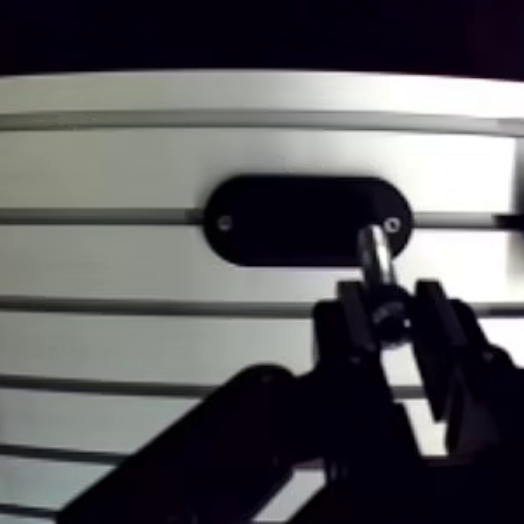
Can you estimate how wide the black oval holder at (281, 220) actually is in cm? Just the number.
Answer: 4.4
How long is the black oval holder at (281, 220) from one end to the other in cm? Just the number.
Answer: 10.4
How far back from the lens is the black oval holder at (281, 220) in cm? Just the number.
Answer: 32.2
